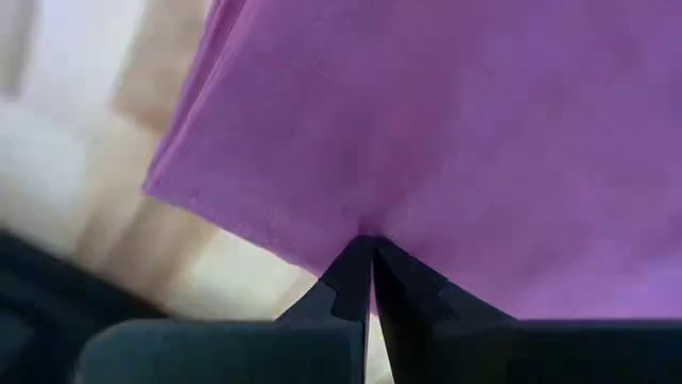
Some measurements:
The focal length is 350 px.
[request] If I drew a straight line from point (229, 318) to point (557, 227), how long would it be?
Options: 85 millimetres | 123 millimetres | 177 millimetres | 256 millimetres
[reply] 123 millimetres
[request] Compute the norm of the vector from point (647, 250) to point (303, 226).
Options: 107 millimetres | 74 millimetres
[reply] 107 millimetres
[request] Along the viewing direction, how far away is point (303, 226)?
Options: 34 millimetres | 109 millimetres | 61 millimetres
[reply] 109 millimetres
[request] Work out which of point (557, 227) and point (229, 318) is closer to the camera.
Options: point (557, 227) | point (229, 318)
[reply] point (557, 227)
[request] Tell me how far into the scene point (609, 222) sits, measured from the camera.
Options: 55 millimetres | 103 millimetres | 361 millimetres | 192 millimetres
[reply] 103 millimetres
